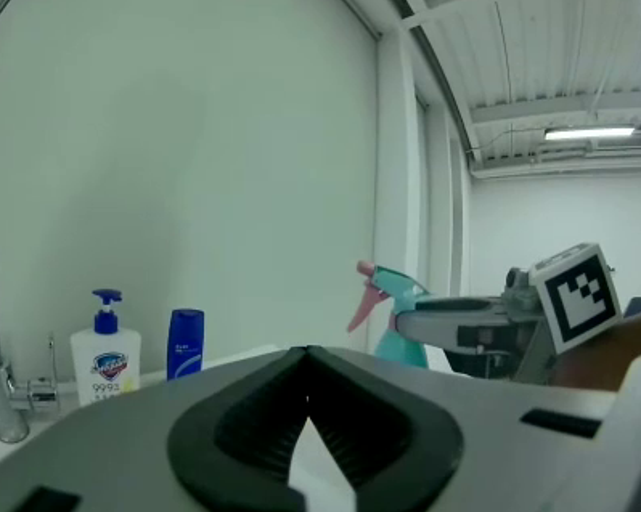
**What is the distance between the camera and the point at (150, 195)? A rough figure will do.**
43cm.

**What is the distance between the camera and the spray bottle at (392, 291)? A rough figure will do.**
26cm.

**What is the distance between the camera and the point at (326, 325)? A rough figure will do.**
96cm.

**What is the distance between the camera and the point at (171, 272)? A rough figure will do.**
48cm.

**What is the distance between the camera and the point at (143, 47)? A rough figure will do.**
34cm.

